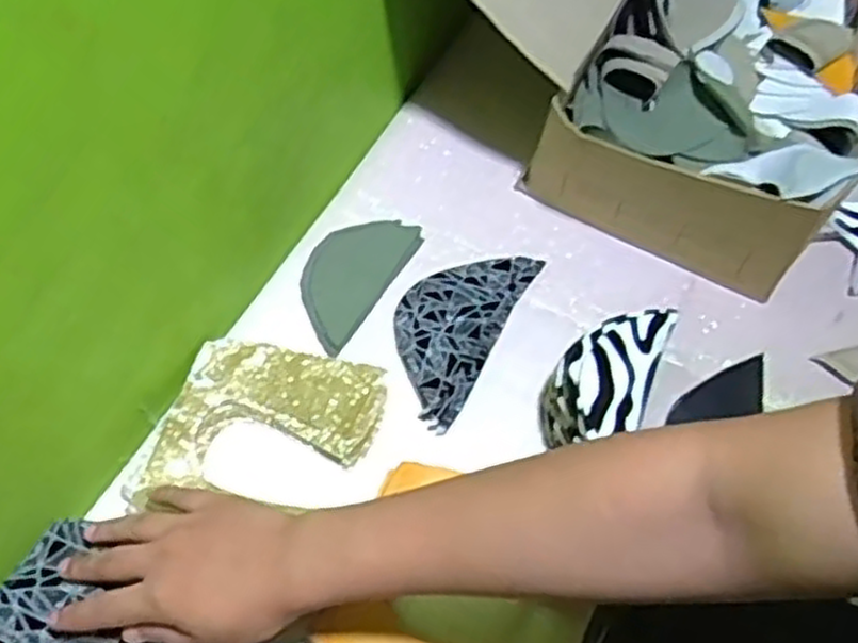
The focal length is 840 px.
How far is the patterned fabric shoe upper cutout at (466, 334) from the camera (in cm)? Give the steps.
Edge pixels: (527, 257), (429, 429)
Real size ≈ 14.0 cm
Size in pixels = sqrt((527 - 429)^2 + (429 - 257)^2) = 198 px
Depth = focal length * real size / size in pixels = 840 * 14.0 / 198 = 59.4 cm
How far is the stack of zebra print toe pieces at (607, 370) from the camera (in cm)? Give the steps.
Edge pixels: (675, 311), (548, 449)
Real size ≈ 12.0 cm
Size in pixels = sqrt((675 - 548)^2 + (449 - 311)^2) = 188 px
Depth = focal length * real size / size in pixels = 840 * 12.0 / 188 = 53.6 cm
